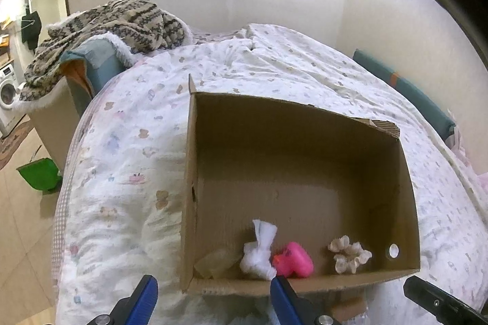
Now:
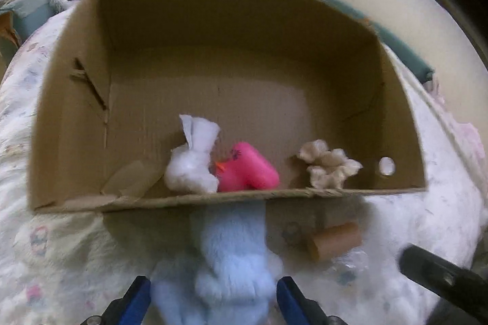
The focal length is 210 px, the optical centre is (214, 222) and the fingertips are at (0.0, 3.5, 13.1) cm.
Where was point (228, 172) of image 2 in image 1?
[281, 263]
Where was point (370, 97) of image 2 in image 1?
[387, 193]
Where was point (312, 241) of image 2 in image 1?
[330, 310]
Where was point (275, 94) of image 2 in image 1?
[316, 195]
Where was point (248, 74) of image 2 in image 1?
[298, 178]
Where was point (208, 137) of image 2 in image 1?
[270, 237]
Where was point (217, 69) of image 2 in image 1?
[275, 174]
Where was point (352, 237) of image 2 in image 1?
[359, 307]
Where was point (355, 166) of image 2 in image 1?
[367, 256]
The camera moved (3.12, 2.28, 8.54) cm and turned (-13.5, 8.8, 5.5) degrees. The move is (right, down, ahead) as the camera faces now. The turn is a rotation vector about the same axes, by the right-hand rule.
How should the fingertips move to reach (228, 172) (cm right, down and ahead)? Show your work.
In image 1: (281, 263)
Lens distortion: too large to triangulate
Estimated depth ≈ 15.2 cm
Right of the camera ≈ 1.0 cm
Down from the camera ≈ -3.8 cm
From the fingertips = (right, down, depth) − fingertips = (1.0, -3.8, 15.2) − (0.0, 3.5, 13.1) = (1.0, -7.3, 2.1) cm
Is that point where the fingertips would close? no
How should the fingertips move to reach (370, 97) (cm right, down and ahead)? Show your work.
In image 1: (387, 193)
Lens distortion: too large to triangulate
Estimated depth ≈ 15.4 cm
Right of the camera ≈ 17.5 cm
Down from the camera ≈ -14.1 cm
From the fingertips = (right, down, depth) − fingertips = (17.5, -14.1, 15.4) − (0.0, 3.5, 13.1) = (17.5, -17.6, 2.3) cm
Is that point where the fingertips would close? no
